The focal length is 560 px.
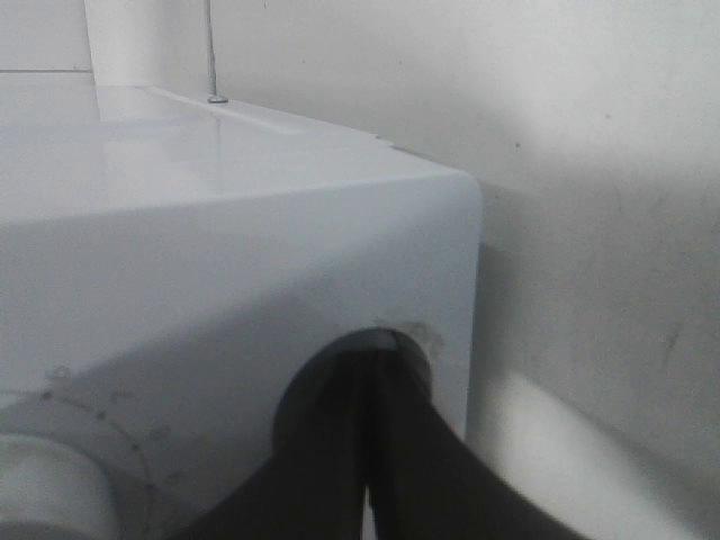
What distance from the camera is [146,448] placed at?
8.8 centimetres

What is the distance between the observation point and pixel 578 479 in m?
0.123

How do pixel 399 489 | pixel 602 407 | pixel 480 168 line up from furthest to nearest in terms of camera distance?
pixel 480 168
pixel 602 407
pixel 399 489

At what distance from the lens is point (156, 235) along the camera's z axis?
8.3 centimetres

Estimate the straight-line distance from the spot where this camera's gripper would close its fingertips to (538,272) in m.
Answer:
0.047

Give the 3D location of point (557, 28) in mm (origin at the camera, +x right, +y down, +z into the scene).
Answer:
(39, -43, 112)

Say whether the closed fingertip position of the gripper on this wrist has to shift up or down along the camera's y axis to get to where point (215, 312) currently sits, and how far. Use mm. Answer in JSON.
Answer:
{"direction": "up", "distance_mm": 21}

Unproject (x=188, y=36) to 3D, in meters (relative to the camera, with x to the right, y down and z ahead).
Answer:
(-0.112, -0.137, 0.368)

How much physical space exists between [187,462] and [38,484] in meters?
0.024

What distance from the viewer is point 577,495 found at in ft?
0.406

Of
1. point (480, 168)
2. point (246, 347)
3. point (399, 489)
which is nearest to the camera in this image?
point (399, 489)

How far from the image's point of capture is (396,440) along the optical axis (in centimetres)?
8.3

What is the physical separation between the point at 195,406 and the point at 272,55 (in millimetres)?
194

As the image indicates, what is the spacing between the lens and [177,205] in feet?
0.274

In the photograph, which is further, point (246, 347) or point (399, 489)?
point (246, 347)

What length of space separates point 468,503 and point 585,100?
0.255ft

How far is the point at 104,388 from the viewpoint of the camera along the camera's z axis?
8.2 centimetres

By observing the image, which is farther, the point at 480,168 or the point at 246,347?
the point at 480,168

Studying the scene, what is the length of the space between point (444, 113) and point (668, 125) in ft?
0.203

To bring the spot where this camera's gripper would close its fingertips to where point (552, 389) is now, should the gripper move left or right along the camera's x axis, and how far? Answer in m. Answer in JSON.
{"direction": "right", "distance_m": 0.043}

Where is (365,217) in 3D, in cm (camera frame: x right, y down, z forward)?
(0.1, -0.5, 10.0)

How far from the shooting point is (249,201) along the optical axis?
0.292 ft

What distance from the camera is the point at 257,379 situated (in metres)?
0.095

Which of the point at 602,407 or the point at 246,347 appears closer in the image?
the point at 246,347

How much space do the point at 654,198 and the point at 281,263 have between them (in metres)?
0.065

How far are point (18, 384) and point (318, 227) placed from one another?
0.159ft

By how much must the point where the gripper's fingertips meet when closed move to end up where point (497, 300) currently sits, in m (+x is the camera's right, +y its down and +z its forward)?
(0.034, -0.018, 0.018)
